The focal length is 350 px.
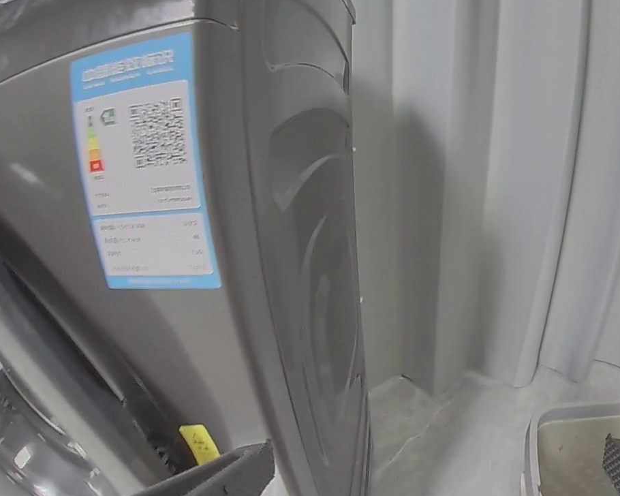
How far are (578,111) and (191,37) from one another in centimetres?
70.5

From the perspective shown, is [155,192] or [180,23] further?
[155,192]

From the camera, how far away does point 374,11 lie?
594mm

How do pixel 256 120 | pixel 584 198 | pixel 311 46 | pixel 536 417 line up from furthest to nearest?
pixel 584 198
pixel 536 417
pixel 311 46
pixel 256 120

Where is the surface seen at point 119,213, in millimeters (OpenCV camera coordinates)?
(-90, -16, 167)

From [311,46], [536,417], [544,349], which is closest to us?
[311,46]

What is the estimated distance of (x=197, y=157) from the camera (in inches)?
5.88

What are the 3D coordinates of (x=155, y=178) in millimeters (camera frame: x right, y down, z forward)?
(-68, -30, 156)

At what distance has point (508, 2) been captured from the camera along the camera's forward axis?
1.800 ft

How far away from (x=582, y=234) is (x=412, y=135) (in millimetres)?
448

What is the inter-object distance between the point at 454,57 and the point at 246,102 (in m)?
0.533

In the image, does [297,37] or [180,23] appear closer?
[180,23]

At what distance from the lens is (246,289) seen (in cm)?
17.5

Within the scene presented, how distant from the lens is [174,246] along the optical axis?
166 millimetres

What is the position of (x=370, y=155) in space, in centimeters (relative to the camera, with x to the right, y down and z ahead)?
(11.1, -18.2, 68.3)

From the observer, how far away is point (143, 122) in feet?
0.489

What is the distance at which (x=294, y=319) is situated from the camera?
23.9 centimetres

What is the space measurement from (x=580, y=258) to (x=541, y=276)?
0.417 ft

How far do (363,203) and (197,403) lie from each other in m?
0.560

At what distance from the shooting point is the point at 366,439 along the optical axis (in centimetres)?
57.7

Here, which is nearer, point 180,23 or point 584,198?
point 180,23

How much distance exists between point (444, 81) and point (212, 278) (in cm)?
57.7

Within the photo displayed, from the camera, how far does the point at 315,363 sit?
0.284 metres
